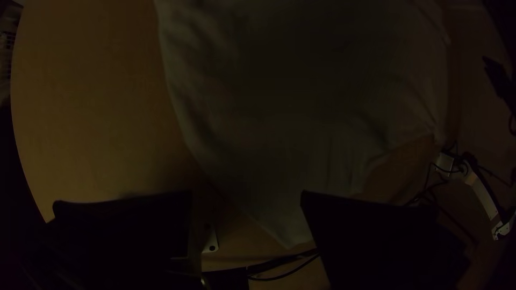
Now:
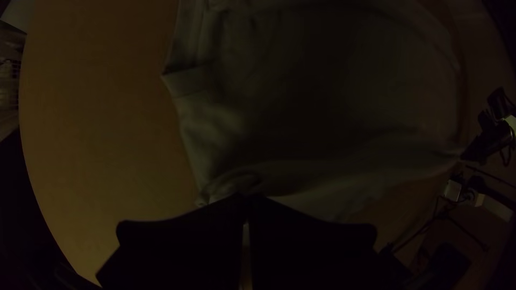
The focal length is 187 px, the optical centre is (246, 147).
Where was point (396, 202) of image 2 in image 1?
[387, 152]
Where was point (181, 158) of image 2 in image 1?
[156, 65]
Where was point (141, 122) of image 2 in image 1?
[123, 35]
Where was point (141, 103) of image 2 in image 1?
[126, 20]
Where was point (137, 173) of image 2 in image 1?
[111, 85]
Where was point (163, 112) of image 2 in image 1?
[145, 25]
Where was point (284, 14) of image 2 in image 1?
out of view
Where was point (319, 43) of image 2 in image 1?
out of view
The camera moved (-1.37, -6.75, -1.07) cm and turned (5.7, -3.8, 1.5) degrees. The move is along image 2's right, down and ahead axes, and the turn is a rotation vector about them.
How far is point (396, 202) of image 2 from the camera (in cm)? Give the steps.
Same point in image 1: (387, 152)
Lens distortion: too large to triangulate
Estimated depth ≈ 22.5 cm
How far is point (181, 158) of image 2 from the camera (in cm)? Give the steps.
Same point in image 1: (156, 65)
Lens distortion: too large to triangulate
Estimated depth ≈ 16.4 cm
